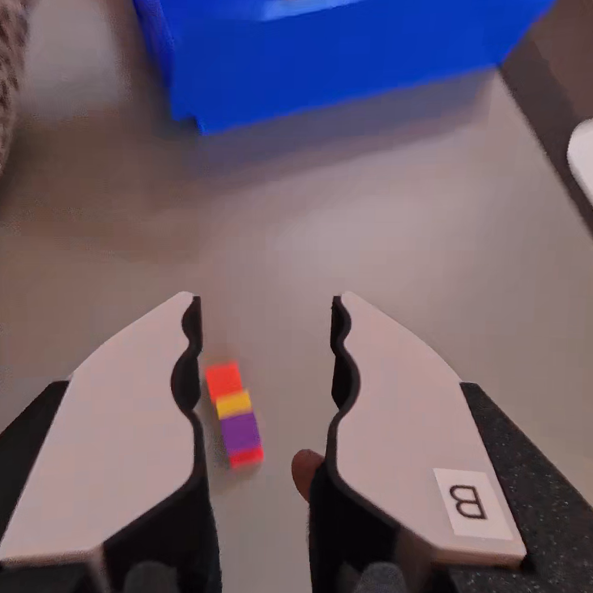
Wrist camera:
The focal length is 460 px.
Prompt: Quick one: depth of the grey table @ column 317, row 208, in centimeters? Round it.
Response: 35

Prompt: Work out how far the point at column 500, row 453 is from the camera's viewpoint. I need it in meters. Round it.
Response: 0.08

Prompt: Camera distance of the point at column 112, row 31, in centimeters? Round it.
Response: 38

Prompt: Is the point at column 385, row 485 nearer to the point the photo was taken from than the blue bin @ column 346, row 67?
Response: yes

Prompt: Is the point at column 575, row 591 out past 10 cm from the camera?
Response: no

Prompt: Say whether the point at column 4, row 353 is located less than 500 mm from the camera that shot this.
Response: yes

